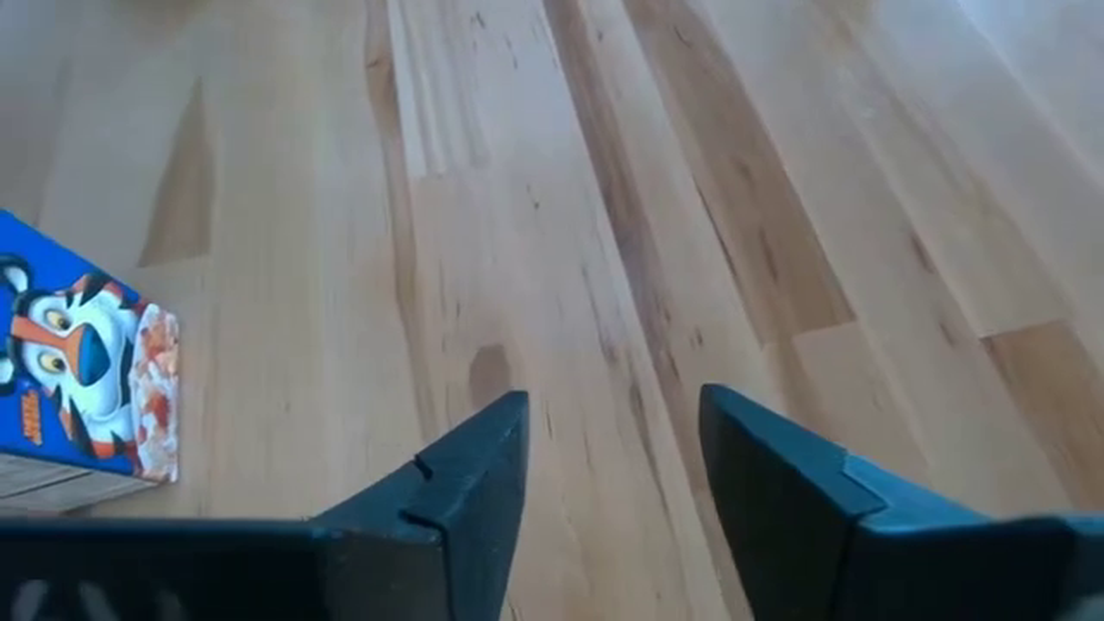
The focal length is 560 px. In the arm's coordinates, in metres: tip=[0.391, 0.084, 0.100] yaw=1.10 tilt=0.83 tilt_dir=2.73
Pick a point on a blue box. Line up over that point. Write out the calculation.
Blue box: at (78, 388)
Spot straight below the gripper: (609, 493)
Error right in the picture ≈ -0.169 m
Error up in the picture ≈ 0.024 m
Picture right, in the arm's axes = (cos(yaw), sin(yaw)) = (cos(1.10), sin(1.10)) = (0.454, 0.891)
Picture up, in the arm's axes = (-sin(yaw), cos(yaw)) = (-0.891, 0.454)
Move = error right × picture right + error up × picture up = -0.169 × (0.454, 0.891) + 0.024 × (-0.891, 0.454) = (-0.098, -0.140) m
Target = tip + move = (0.391, 0.084) + (-0.098, -0.140) = (0.293, -0.056) m
Distance to move = √((-0.098)² + (-0.140)²) = 0.171 m
Already lined up (within 0.02 m)? 0.171 ≥ 0.02, so no
